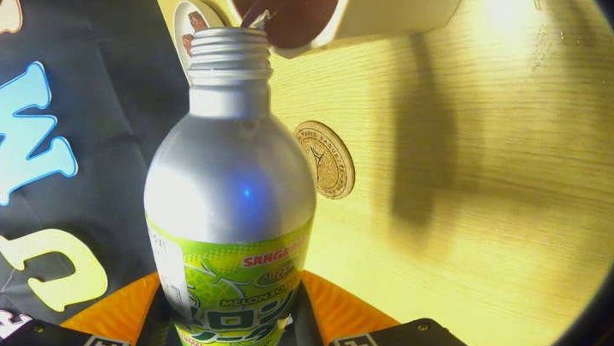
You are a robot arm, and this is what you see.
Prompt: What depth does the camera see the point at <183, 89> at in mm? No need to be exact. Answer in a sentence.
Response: The point at <183, 89> appears at a camera distance of 620 mm.

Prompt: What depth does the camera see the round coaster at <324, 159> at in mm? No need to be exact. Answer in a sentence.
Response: The round coaster at <324, 159> appears at a camera distance of 308 mm.

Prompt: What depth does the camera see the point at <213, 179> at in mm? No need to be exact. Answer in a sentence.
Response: The point at <213, 179> appears at a camera distance of 76 mm.

